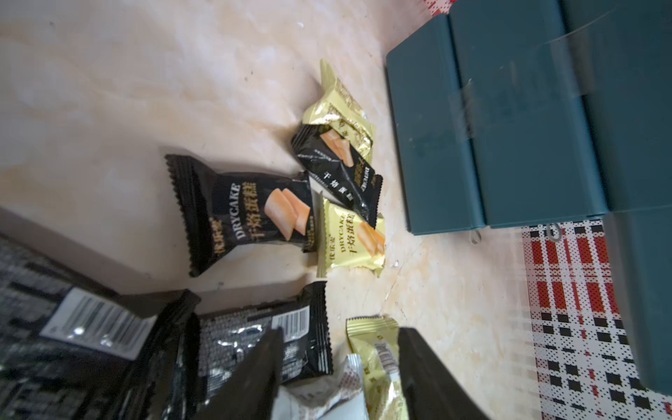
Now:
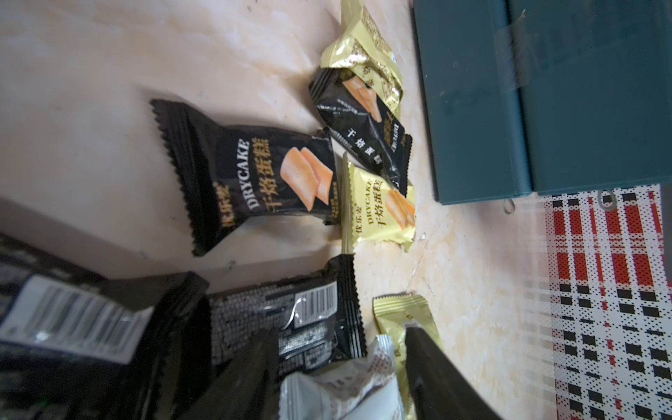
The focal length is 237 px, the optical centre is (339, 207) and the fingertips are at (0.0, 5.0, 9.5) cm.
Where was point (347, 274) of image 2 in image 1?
[319, 299]
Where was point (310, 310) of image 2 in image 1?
[285, 330]
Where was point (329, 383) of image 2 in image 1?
[300, 395]
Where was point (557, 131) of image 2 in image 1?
[500, 175]
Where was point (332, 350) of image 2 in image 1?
[302, 367]
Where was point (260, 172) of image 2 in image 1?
[248, 209]
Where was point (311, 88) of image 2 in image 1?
[293, 140]
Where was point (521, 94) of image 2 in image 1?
[472, 143]
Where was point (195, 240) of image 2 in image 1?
[192, 264]
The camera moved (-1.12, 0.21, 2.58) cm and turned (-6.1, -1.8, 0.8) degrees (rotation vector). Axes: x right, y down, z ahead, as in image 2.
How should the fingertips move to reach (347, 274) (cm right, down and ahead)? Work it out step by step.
Match in image 1: (319, 299)
Lens distortion: small
With the camera's turn undone = (319, 299) rotated by (6.1, 1.8, -0.8) degrees = (328, 271)
Shift in x = 328 - 347 = -19 px
Pixels from centre = 328 - 339 = -11 px
Depth = (focal length · move right - pixels from centre · move ahead) / shift = (237 · (-1.12) - (-11) · 2.58) / (-19) = (-265.44 - (-28.38)) / (-19) = -237.06 / (-19) = 12.5 cm
Right of the camera ≈ 0.4 cm
Down from the camera ≈ 3.3 cm
From the fingertips = (right, down, depth) - fingertips = (0.4, 3.3, 12.5) - (0.0, 5.0, 9.5) = (0.4, -1.7, 3.0) cm
Between the fingers? no
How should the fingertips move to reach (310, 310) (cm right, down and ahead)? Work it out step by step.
Match in image 1: (285, 330)
Lens distortion: small, but non-square pixels can throw off triangulation
Estimated depth ≈ 11.3 cm
Right of the camera ≈ -1.4 cm
Down from the camera ≈ 4.6 cm
From the fingertips = (right, down, depth) - fingertips = (-1.4, 4.6, 11.3) - (0.0, 5.0, 9.5) = (-1.4, -0.4, 1.8) cm
Between the fingers? no
